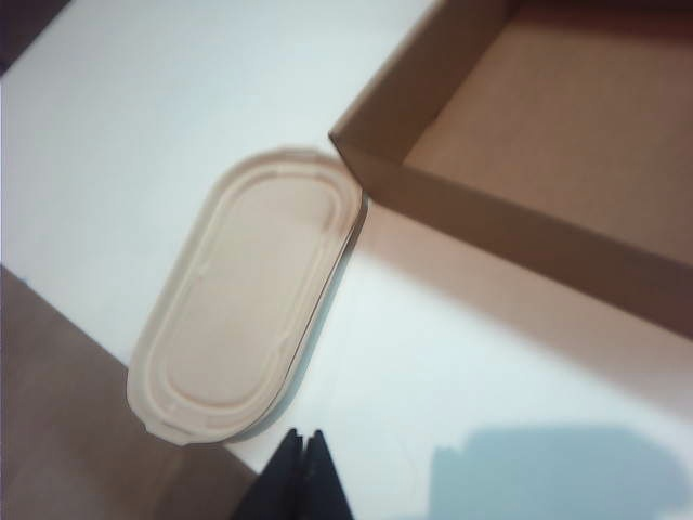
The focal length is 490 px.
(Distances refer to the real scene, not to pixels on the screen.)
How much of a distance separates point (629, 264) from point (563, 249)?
28 mm

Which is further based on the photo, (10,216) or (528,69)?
(10,216)

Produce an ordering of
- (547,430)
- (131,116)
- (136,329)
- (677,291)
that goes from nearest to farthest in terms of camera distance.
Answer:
(677,291), (547,430), (136,329), (131,116)

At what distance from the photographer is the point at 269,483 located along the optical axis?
0.081m

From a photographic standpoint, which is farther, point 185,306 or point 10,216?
point 10,216

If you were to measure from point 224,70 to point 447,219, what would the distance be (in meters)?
0.317

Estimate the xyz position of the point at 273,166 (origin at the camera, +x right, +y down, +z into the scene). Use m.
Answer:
(-0.058, -0.067, 0.357)

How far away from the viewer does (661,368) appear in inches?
8.14

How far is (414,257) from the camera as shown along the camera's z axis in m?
0.284

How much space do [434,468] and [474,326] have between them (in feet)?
0.229

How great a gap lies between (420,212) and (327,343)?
0.091m

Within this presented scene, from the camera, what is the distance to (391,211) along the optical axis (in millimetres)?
306

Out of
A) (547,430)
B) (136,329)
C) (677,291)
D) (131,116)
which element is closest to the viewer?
(677,291)

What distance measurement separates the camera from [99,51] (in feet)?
2.026

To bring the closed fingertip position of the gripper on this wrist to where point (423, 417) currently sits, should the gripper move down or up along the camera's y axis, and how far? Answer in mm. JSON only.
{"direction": "down", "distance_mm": 39}

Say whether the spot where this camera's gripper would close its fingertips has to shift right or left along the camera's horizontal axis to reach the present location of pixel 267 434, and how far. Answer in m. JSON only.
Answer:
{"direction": "left", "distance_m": 0.037}

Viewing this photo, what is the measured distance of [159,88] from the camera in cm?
50.8

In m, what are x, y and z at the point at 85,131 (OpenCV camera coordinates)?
(-0.287, -0.136, 0.530)

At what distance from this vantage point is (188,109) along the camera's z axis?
1.526ft

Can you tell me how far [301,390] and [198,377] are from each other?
0.071 meters

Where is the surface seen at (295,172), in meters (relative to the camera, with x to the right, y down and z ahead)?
(-0.041, -0.060, 0.347)

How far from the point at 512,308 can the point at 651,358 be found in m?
0.061

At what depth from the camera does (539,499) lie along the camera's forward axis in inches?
7.96

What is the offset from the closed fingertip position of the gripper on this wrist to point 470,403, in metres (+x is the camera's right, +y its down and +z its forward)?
(0.064, 0.031, 0.136)

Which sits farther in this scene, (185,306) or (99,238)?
(99,238)

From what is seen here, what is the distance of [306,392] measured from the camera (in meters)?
0.271

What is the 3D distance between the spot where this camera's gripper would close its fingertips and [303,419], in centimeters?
17.6
